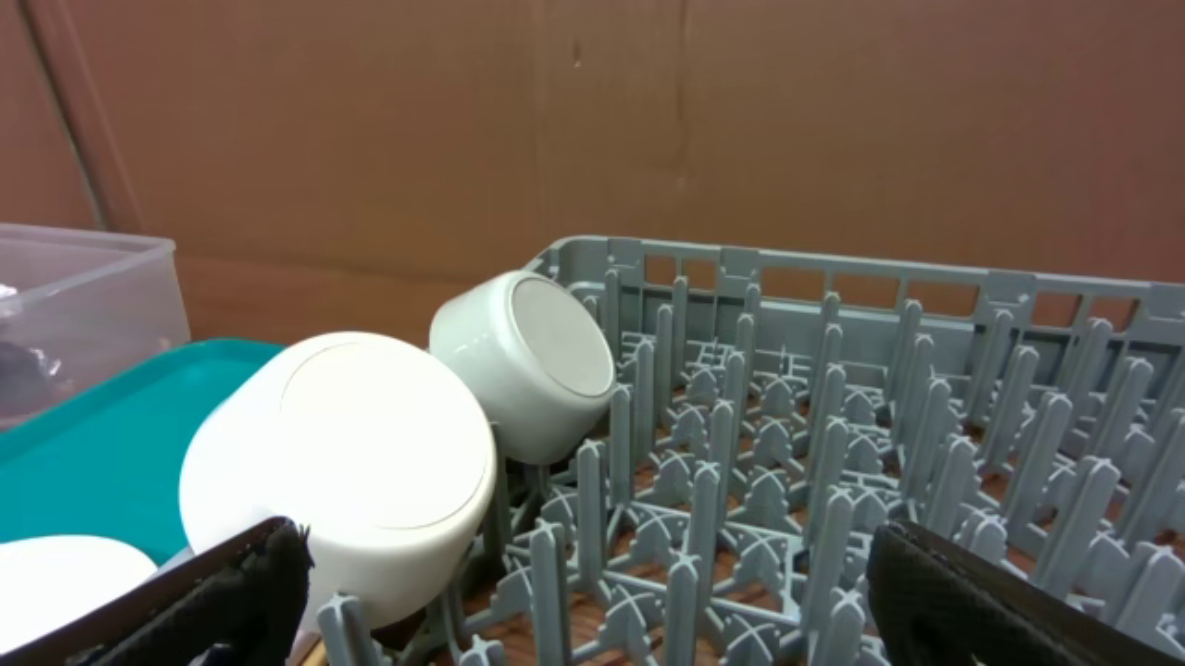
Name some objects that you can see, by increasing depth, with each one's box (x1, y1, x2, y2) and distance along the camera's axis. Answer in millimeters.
- white bowl: [180, 333, 496, 631], 221 mm
- white bowl: [0, 535, 156, 655], 300 mm
- white bowl: [430, 270, 615, 464], 311 mm
- teal tray: [0, 340, 281, 564], 410 mm
- gray dish rack: [318, 237, 1185, 666], 426 mm
- clear plastic container: [0, 224, 189, 431], 465 mm

